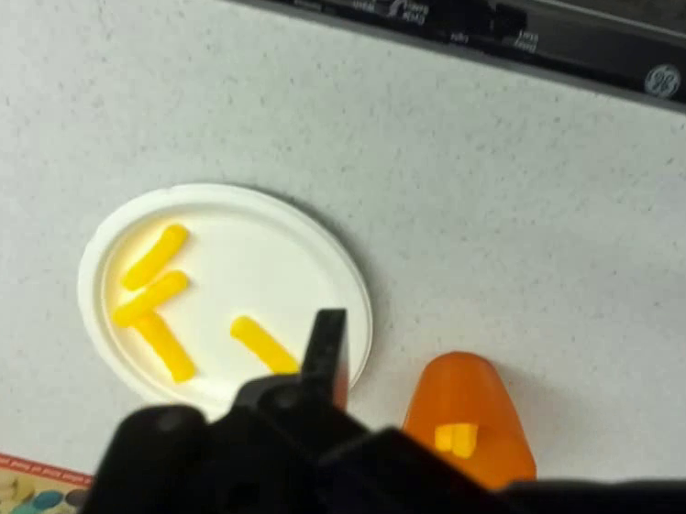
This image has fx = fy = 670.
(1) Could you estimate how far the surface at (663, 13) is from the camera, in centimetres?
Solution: It's 114.3 cm away.
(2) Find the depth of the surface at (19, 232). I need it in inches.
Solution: The depth is 16.9 in.
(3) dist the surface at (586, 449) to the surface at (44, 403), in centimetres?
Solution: Best guess: 38.2 cm.
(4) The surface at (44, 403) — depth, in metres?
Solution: Depth: 0.496 m.
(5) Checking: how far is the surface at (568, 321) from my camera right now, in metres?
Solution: The depth is 0.408 m.
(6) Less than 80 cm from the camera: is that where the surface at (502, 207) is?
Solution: yes
